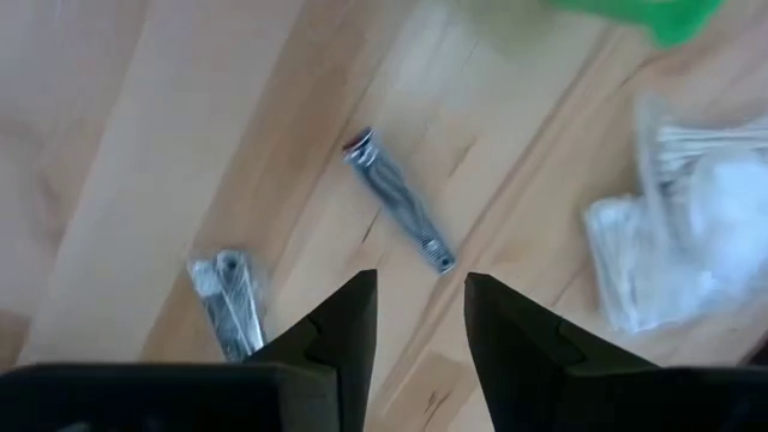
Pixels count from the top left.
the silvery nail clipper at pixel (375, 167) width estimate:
0.014 metres
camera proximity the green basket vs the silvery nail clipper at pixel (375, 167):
the green basket
